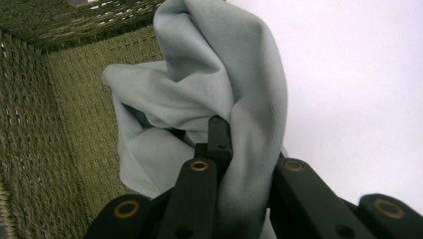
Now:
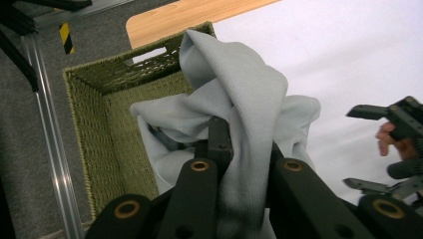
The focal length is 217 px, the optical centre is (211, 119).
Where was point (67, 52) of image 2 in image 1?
out of view
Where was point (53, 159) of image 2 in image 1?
hidden
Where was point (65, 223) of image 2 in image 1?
hidden
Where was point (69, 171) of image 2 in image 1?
hidden
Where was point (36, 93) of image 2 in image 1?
out of view
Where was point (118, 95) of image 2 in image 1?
[67, 54]
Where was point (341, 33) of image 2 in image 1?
out of view
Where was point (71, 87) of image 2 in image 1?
out of view
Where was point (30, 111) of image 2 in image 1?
out of view
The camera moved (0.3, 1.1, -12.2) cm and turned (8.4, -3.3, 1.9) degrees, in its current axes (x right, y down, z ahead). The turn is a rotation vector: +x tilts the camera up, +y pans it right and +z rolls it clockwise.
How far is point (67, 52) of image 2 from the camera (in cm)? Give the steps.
In image 1: out of view, so can't triangulate
Depth by eye ≈ 119.2 cm
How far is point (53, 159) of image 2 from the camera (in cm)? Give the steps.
In image 1: hidden, so can't triangulate
Depth by eye ≈ 110.3 cm
